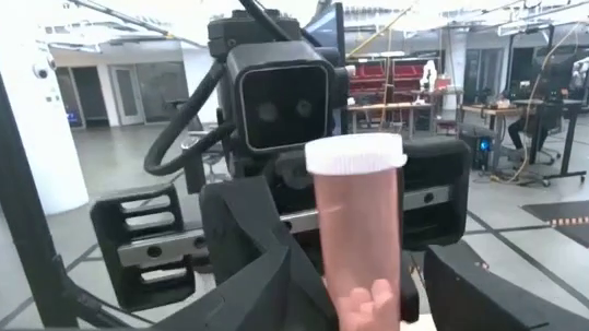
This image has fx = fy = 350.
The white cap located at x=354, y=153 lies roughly 1.3 in from the fingertips.
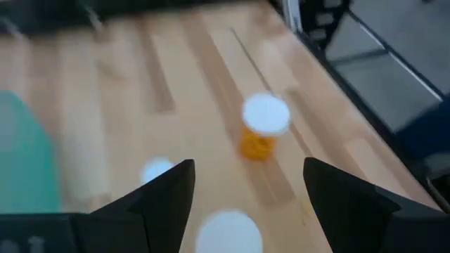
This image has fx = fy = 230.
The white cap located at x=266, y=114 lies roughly 4.4 in from the fingertips.
